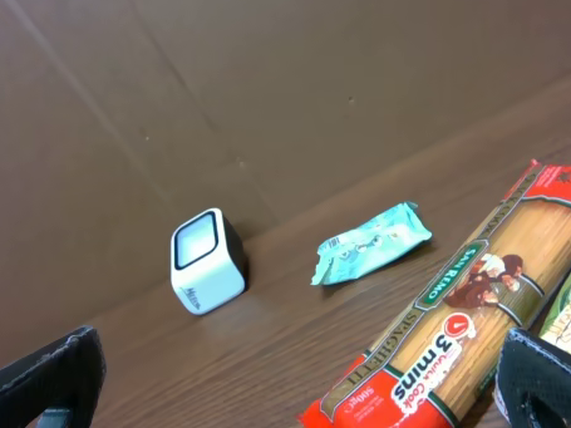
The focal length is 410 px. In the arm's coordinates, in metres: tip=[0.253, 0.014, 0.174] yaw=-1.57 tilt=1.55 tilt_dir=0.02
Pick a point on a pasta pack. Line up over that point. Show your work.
Pasta pack: pixel (410, 384)
Going straight down, the gripper lands: below the image
Error right in the image ≈ -0.014 m
Error up in the image ≈ 0.108 m
Image right, in the arm's axes = (cos(yaw), sin(yaw)) = (cos(-1.57), sin(-1.57)) = (0.001, -1.000)
Image up, in the arm's axes = (-sin(yaw), cos(yaw)) = (1.000, 0.001)
Move = error right × image right + error up × image up = -0.014 × (0.001, -1.000) + 0.108 × (1.000, 0.001) = (0.108, 0.014) m
Goal = tip + move = (0.253, 0.014) + (0.108, 0.014) = (0.361, 0.028) m
Distance to move = √(0.108² + 0.014²) = 0.109 m
Already lined up (within 0.02 m)? 0.109 ≥ 0.02, so no
